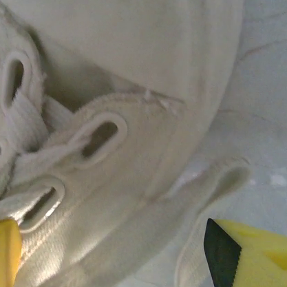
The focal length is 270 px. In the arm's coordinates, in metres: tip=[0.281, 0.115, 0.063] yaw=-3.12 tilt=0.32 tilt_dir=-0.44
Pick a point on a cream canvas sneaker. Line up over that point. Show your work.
Cream canvas sneaker: pixel (118, 41)
Where the gripper would land: (136, 179)
Gap right in the picture ≈ -0.010 m
Gap up in the picture ≈ 0.063 m
Picture right, in the arm's axes = (cos(yaw), sin(yaw)) = (cos(-3.12), sin(-3.12)) = (-1.000, -0.022)
Picture up, in the arm's axes = (-sin(yaw), cos(yaw)) = (0.022, -1.000)
Move = gap right × picture right + gap up × picture up = -0.010 × (-1.000, -0.022) + 0.063 × (0.022, -1.000) = (0.011, -0.063) m
New position = tip + move = (0.281, 0.115) + (0.011, -0.063) = (0.292, 0.052) m
Length of the move = √(0.011² + (-0.063)²) = 0.064 m
Lined up before moving (within 0.02 m)? 0.064 ≥ 0.02, so no
